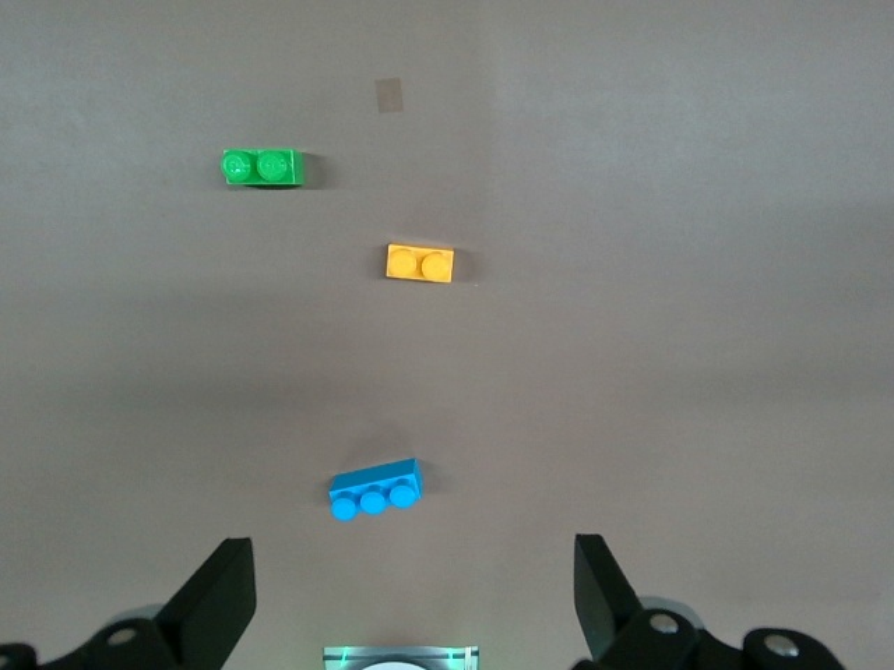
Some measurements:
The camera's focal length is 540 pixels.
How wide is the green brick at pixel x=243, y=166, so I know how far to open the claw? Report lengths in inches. 1.2 in
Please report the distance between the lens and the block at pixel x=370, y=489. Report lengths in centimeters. 57.2 cm
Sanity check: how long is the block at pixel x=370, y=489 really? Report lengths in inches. 3.9 in
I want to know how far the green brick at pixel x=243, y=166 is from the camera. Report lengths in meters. 0.477 m
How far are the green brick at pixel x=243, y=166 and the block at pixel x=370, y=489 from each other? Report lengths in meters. 0.340 m
